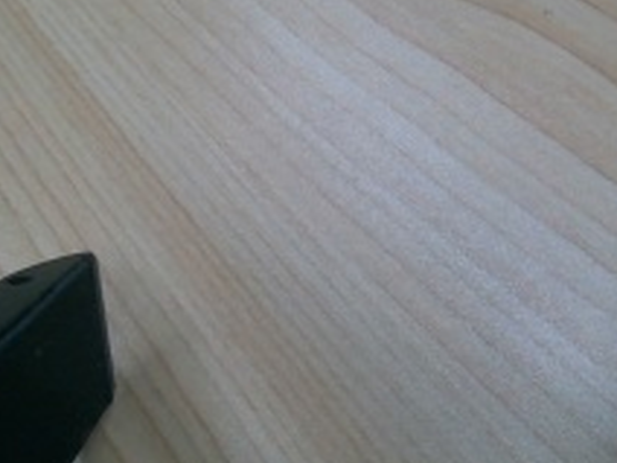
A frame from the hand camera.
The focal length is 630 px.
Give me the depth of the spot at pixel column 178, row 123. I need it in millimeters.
120
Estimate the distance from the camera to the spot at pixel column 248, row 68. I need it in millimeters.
125
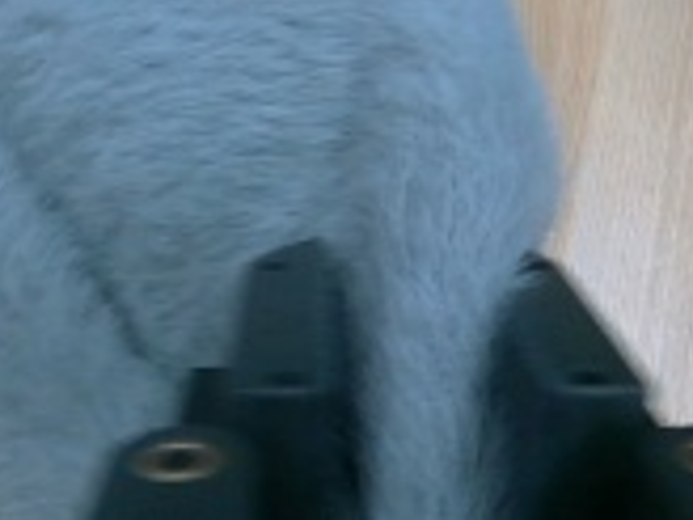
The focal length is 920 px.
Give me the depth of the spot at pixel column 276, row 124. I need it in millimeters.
131
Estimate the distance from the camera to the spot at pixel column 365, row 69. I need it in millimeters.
127
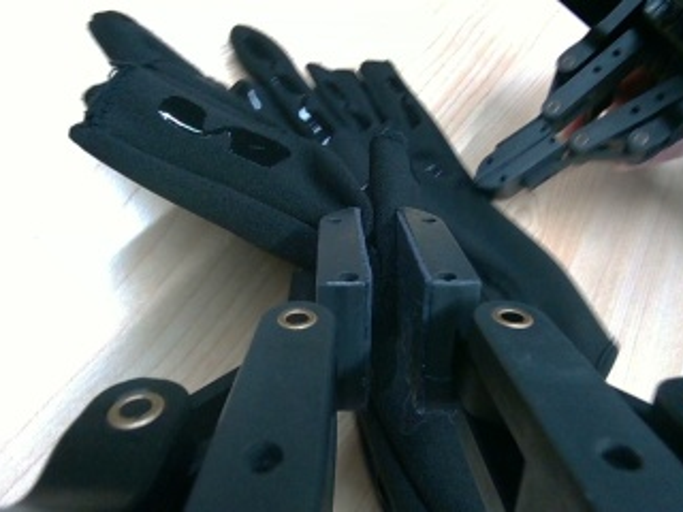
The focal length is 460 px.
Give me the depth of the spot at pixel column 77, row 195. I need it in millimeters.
161
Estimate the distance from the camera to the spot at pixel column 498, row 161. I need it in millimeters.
212
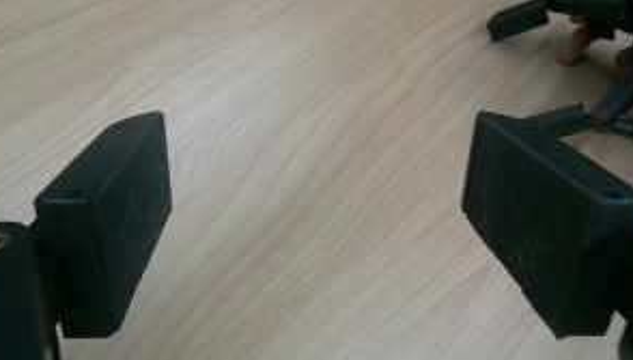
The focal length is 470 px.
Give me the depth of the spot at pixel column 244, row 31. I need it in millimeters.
314
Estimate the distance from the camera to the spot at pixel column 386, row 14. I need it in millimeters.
351
